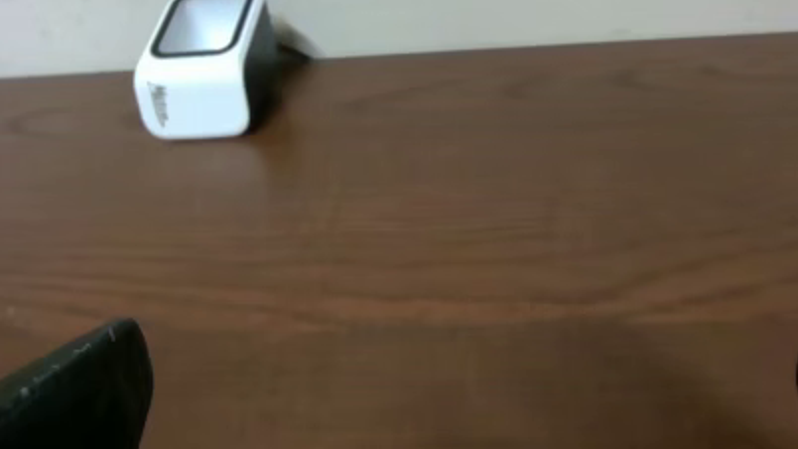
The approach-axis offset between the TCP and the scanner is 38.7 cm.
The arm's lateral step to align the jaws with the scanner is 19.9 cm to the left.
